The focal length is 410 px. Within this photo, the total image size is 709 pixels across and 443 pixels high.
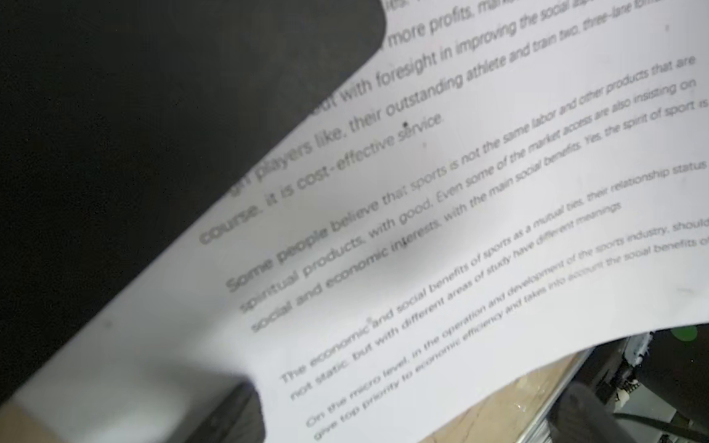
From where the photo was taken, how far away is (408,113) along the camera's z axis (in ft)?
0.284

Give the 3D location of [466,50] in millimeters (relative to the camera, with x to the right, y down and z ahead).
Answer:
(25, -35, 84)

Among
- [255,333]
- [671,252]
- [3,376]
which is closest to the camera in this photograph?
[3,376]

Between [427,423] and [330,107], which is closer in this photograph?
[330,107]

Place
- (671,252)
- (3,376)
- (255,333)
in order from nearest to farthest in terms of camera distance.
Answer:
1. (3,376)
2. (255,333)
3. (671,252)

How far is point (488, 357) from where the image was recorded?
14.1 centimetres

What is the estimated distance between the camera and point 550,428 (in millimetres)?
253

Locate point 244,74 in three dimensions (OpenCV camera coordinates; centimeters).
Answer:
(-1.7, -2.2, 6.7)

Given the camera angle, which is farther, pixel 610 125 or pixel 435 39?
pixel 610 125

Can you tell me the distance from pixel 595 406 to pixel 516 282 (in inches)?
2.04

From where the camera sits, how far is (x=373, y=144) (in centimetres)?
8.7

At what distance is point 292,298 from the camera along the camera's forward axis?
9.7 cm

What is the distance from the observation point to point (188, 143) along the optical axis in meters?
0.069

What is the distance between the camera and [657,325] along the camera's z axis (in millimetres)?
147

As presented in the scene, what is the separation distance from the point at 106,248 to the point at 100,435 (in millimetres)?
38

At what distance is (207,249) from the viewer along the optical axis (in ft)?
0.267

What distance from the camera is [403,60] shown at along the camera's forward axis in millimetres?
80

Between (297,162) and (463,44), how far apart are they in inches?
1.66

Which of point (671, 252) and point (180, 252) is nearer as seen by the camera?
point (180, 252)

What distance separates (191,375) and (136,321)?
18 millimetres

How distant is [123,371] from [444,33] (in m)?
0.085

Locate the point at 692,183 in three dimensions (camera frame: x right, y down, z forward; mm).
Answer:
(108, -11, 116)
